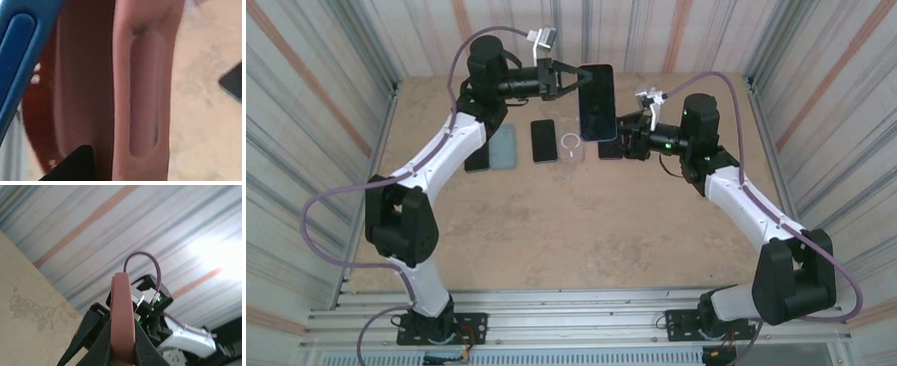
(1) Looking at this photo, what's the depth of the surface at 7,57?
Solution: 7.9cm
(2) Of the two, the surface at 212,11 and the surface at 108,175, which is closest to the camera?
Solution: the surface at 108,175
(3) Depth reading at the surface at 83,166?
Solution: 9.2cm
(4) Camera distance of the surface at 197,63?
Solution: 61.1cm
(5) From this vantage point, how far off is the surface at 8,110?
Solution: 8.4cm
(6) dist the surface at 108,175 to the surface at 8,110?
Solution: 2.9cm
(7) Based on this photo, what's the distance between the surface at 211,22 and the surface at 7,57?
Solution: 64.4cm
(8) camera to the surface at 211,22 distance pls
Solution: 68.1cm
